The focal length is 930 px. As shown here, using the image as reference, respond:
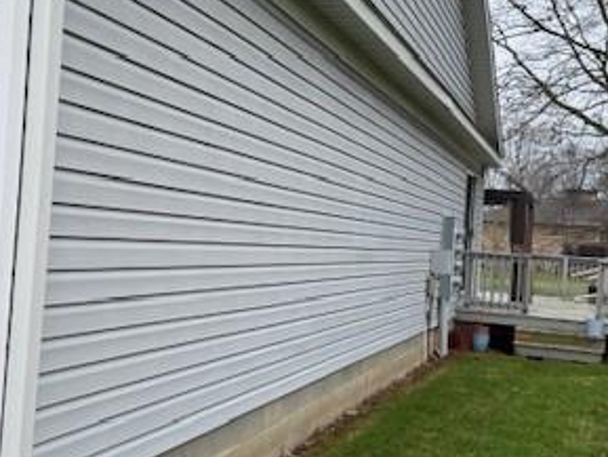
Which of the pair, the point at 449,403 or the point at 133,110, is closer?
the point at 133,110

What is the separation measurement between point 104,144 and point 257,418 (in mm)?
2861

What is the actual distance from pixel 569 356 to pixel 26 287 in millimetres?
11950

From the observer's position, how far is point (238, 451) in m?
5.81

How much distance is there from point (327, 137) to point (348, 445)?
240 cm

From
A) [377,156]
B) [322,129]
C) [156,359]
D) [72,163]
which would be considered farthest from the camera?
[377,156]

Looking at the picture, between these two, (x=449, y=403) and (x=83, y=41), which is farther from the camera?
(x=449, y=403)

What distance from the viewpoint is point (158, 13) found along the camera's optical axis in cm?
431

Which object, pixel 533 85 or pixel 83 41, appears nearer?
pixel 83 41

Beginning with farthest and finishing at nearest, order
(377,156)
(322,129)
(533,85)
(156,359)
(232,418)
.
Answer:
(533,85) > (377,156) > (322,129) > (232,418) > (156,359)

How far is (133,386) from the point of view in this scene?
432 centimetres

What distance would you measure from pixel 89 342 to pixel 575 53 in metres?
17.8

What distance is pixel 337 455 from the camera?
6.80 metres

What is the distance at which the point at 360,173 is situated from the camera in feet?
28.4

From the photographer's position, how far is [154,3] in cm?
425

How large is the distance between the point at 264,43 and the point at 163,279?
195 centimetres

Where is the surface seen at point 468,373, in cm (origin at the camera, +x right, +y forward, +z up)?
(208, 1194, -184)

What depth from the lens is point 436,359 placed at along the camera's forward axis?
13.4 metres

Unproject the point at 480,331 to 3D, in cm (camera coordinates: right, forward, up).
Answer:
(282, 1506, -165)

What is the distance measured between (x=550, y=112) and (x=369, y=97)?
1271 cm

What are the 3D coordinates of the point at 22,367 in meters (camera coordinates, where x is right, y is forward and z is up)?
(-0.97, 3.16, -0.48)

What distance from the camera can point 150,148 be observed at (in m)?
4.32

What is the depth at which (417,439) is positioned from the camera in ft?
24.9
